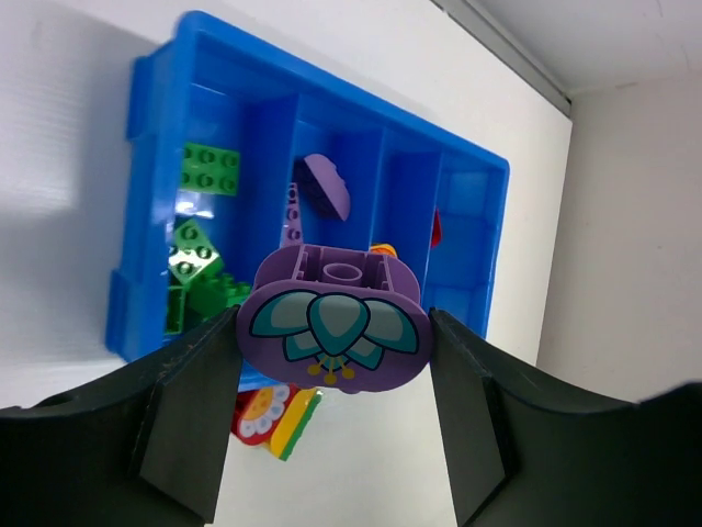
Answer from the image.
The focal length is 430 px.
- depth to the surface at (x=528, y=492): 6.6 cm.
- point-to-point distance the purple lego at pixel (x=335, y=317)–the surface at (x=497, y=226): 34.6 cm.
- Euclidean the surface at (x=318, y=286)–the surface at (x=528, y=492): 7.8 cm.
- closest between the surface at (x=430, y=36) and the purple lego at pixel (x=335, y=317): The purple lego at pixel (x=335, y=317).
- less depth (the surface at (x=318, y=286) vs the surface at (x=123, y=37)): The surface at (x=318, y=286).
